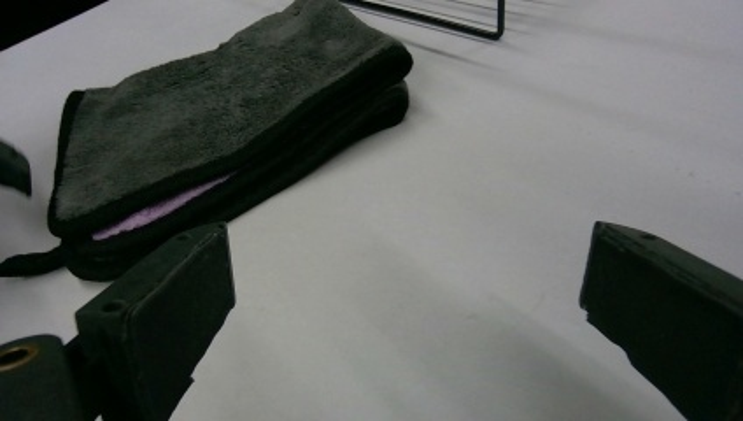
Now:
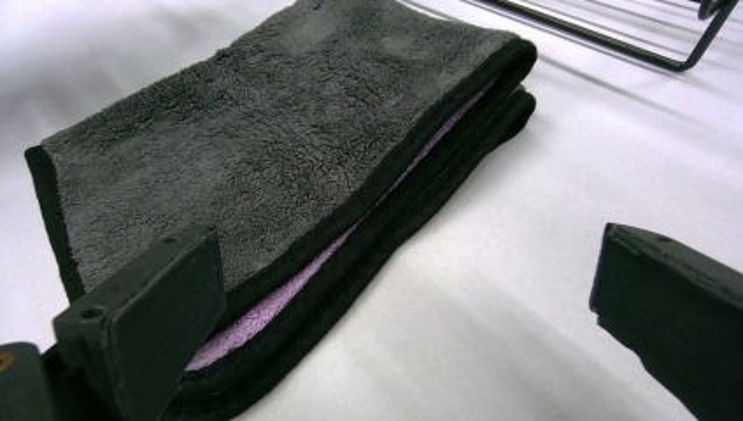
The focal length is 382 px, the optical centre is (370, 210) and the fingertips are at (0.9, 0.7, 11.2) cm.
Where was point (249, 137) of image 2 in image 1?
[200, 104]
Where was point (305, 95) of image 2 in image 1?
[249, 75]
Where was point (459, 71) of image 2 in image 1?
[348, 68]
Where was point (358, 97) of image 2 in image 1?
[280, 81]
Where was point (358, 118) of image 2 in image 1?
[271, 97]
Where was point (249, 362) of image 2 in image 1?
[132, 242]
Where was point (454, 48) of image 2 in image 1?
[355, 50]
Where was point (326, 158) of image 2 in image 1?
[235, 125]
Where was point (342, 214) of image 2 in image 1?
[223, 162]
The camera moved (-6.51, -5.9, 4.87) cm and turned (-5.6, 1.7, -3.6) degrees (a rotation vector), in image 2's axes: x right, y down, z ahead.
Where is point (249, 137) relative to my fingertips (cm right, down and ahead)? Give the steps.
In image 1: (200, 104)
Lens distortion: small
Without the rotation = (200, 104) rotated by (5.6, -1.7, 3.6) degrees = (189, 49)
Disparity in y = 49 - 137 = -88 px
Pixels from centre = 49 - 210 = -161 px
Depth = (focal length · move down - pixels from centre · move ahead) / disparity = (382 · (-5.9) - (-161) · 4.87) / (-88) = (-2253.8 - (-784.07)) / (-88) = -1469.73 / (-88) = 16.7 cm
Right of the camera = (x - centre x) · depth / focal length = (249 - 370) · 16.7 / 382 = -5.3 cm
Down from the camera = (y - centre y) · depth / focal length = (137 - 210) · 16.7 / 382 = -3.2 cm
From the fingertips = (right, down, depth) - fingertips = (-5.3, -3.2, 16.7) - (0.9, 0.7, 11.2) = (-6.2, -3.9, 5.5) cm
Would the fingertips close on that exact spot? no
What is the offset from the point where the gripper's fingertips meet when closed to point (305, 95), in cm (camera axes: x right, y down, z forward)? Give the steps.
In image 1: (249, 75)
Lens distortion: small
Without the rotation = (249, 75) rotated by (5.6, -1.7, 3.6) degrees = (241, 22)
Disparity in y = 22 - 95 = -73 px
Pixels from centre = 22 - 210 = -188 px
Depth = (focal length · move down - pixels from centre · move ahead) / disparity = (382 · (-5.9) - (-188) · 4.87) / (-73) = (-2253.8 - (-915.56)) / (-73) = -1338.24 / (-73) = 18.3 cm
Right of the camera = (x - centre x) · depth / focal length = (305 - 370) · 18.3 / 382 = -3.1 cm
Down from the camera = (y - centre y) · depth / focal length = (95 - 210) · 18.3 / 382 = -5.5 cm
From the fingertips = (right, down, depth) - fingertips = (-3.1, -5.5, 18.3) - (0.9, 0.7, 11.2) = (-4.0, -6.2, 7.1) cm
Would the fingertips close on that exact spot? no
